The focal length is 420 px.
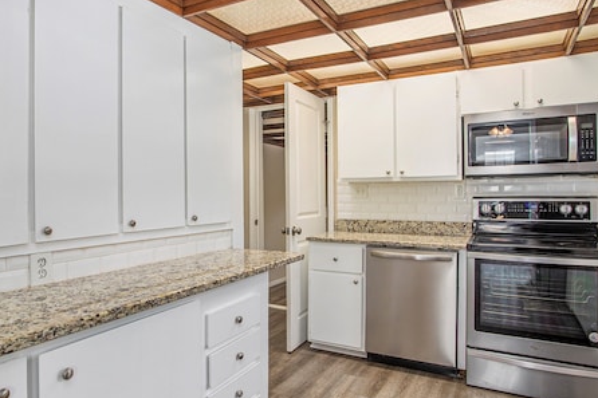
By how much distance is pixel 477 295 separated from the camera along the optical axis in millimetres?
2936

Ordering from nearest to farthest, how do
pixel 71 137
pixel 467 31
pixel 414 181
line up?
pixel 71 137
pixel 467 31
pixel 414 181

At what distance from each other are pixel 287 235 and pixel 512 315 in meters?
1.64

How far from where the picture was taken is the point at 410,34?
2835 mm

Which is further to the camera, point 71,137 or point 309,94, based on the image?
point 309,94

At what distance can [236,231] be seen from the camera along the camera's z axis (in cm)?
266

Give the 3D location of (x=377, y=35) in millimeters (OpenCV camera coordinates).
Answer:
(496, -1066, 2835)

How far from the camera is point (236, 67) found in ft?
8.73

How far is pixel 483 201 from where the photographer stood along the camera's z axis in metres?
3.41

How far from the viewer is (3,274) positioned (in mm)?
1363

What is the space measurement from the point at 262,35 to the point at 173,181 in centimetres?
122

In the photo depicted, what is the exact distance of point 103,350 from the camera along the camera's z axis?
1196mm

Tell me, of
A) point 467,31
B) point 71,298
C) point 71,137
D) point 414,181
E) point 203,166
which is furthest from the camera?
point 414,181

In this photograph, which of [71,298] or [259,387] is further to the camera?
[259,387]

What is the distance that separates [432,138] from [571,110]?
0.86m

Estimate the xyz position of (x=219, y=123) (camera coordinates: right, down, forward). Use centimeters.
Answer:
(-48, -45, 247)

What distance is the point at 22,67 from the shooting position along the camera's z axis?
1.39 metres

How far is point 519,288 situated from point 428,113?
1.39 m

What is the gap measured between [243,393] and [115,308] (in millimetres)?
882

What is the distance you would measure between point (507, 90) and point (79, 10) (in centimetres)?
280

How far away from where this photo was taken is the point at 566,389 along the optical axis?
8.89ft

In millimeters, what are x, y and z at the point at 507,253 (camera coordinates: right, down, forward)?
(1300, 348, 2861)

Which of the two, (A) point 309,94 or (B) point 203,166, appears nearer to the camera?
(B) point 203,166
